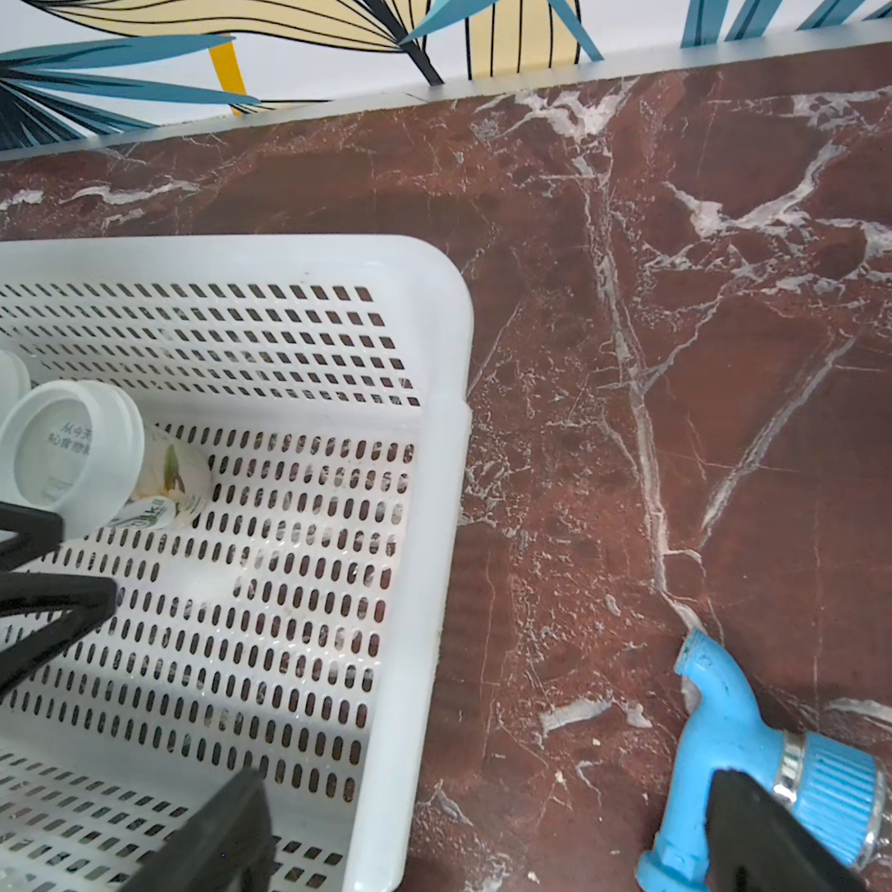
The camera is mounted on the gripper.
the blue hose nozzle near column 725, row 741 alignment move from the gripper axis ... Right: 9.4 centimeters; down: 9.4 centimeters.
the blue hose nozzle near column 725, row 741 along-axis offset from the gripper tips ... 9.1 centimeters.
